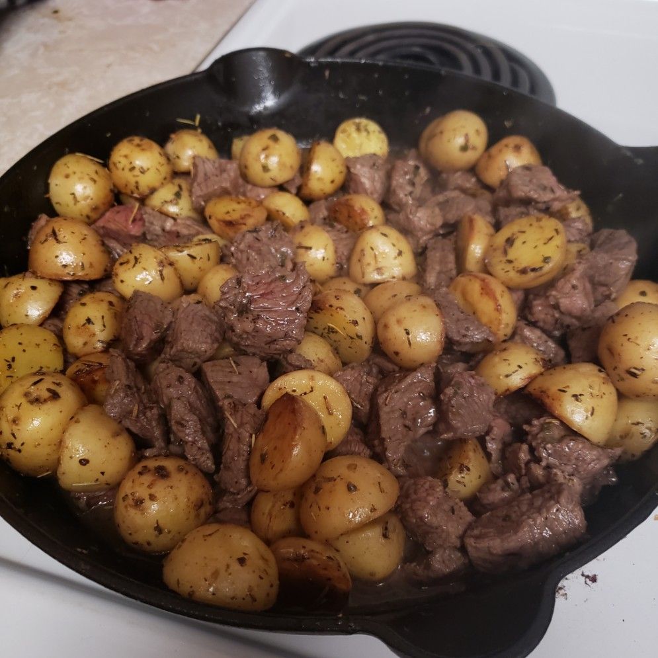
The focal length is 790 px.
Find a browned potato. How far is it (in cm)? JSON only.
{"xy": [287, 445], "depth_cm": 29.9}
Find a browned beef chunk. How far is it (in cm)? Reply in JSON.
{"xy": [526, 530], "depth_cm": 30.0}
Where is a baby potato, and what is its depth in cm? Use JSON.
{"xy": [223, 568], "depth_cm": 28.0}
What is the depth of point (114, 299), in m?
0.375
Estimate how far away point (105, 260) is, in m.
0.395
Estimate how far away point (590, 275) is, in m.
0.378
